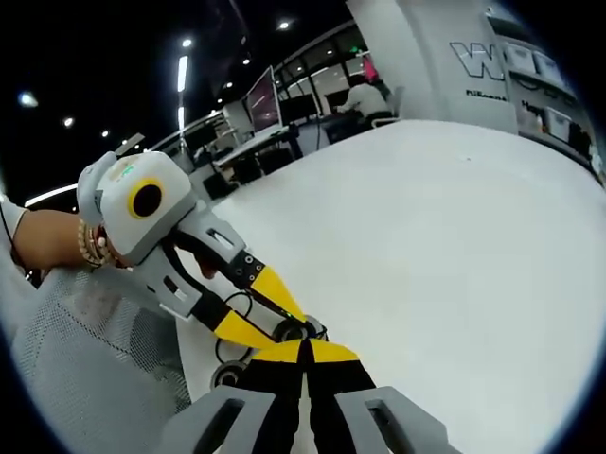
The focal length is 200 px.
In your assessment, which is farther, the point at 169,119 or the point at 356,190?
the point at 169,119

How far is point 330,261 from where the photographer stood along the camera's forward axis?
21.1 cm

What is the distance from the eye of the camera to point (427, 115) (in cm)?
147.1

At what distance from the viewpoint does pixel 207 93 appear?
3.123m

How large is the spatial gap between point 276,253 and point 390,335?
170mm

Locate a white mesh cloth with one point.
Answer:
[86, 379]

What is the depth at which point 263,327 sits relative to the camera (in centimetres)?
16.8

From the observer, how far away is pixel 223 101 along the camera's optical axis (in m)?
3.863

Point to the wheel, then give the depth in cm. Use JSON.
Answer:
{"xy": [292, 329], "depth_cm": 13.6}

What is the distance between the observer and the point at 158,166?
0.100 meters

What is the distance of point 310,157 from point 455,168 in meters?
0.436

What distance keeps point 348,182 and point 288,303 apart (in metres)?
0.283

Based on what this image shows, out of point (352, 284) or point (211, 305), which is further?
point (352, 284)

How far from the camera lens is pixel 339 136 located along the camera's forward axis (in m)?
1.885

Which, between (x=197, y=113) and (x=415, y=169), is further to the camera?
(x=197, y=113)

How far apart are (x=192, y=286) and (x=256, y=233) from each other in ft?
0.634

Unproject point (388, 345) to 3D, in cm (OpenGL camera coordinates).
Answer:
(6.0, -7.6, -12.1)

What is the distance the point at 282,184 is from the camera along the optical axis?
0.461 meters

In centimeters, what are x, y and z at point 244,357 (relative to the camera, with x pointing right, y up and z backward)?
(-5.3, -10.2, -14.7)
